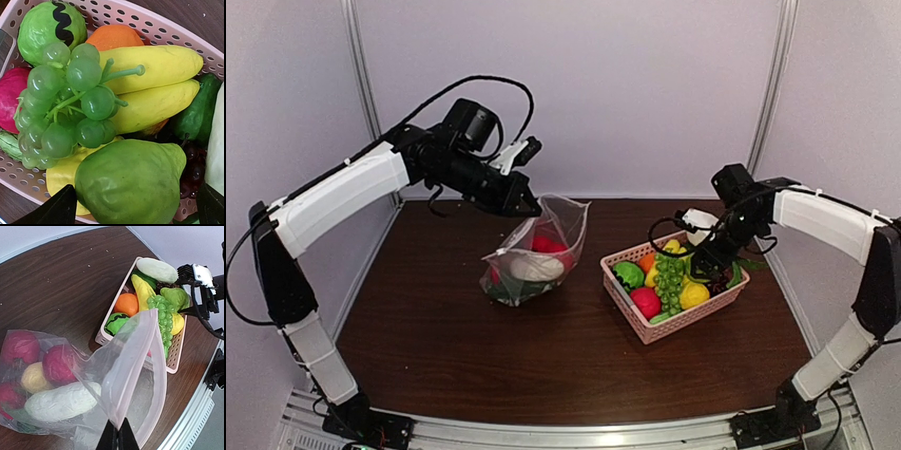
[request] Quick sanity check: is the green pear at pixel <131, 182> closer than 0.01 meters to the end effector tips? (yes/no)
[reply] No.
